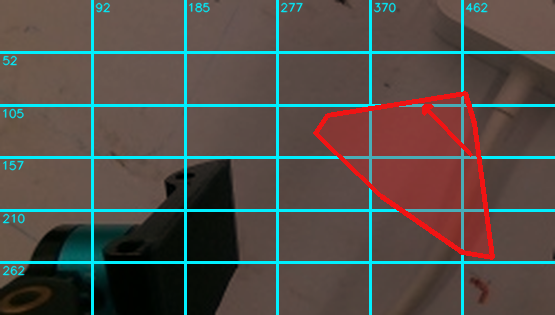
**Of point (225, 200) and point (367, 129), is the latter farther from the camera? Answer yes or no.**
yes

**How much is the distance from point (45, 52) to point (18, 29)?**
0.7 inches

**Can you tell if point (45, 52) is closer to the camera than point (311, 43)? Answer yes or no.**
no

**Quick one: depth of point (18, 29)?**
10.2 inches

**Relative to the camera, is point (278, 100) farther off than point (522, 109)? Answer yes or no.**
yes

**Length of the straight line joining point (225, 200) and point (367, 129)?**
4.0 inches

